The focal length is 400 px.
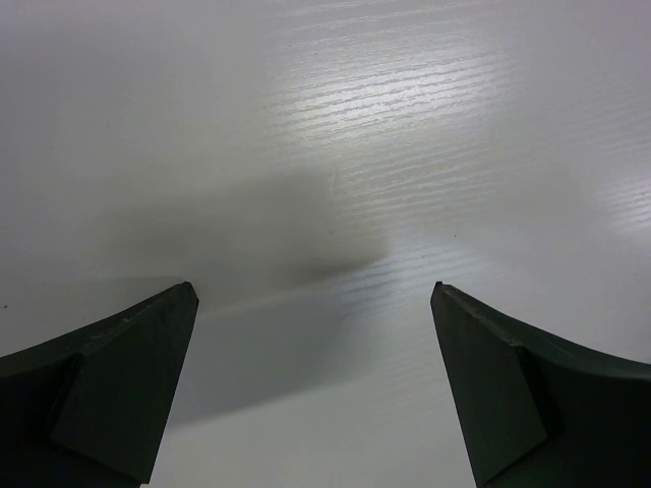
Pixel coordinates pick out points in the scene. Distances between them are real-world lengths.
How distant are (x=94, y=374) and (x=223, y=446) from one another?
0.352 ft

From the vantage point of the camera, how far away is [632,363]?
7.3cm

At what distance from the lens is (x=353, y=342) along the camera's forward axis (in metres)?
0.177

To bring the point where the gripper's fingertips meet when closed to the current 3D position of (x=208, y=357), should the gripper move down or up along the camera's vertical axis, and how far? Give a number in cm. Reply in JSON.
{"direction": "down", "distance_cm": 2.7}

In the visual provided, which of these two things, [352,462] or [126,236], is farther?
[352,462]

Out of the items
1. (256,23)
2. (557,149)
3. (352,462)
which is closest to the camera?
(256,23)

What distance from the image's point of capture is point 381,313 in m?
0.176

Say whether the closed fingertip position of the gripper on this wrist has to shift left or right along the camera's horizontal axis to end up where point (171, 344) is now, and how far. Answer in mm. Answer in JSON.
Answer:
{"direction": "left", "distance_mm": 45}

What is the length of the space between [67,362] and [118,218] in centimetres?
6.9

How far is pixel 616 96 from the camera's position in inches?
6.82

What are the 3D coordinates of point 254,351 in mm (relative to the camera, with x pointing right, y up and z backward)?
(-31, -45, -166)

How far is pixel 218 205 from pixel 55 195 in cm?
5.2

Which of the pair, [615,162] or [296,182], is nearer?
[296,182]

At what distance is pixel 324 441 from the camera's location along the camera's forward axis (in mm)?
190

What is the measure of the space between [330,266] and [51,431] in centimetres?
10.6

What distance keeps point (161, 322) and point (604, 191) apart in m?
0.200

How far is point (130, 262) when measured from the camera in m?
0.143

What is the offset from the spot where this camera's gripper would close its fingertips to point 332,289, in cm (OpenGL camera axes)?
(0.8, 0.0, -1.7)

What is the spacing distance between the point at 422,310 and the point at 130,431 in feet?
0.407

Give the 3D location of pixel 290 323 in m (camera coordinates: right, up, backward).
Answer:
(-0.016, -0.033, -0.166)

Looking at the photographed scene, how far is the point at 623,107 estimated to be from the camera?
17.6 cm

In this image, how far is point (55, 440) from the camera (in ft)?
0.249

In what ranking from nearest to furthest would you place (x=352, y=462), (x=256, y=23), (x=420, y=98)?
(x=256, y=23) → (x=420, y=98) → (x=352, y=462)

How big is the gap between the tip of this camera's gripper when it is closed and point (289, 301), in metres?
0.018

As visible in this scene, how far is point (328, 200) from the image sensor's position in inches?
6.10

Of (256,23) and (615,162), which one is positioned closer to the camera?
(256,23)

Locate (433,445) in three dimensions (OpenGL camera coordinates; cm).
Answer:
(5.5, -10.7, -21.0)
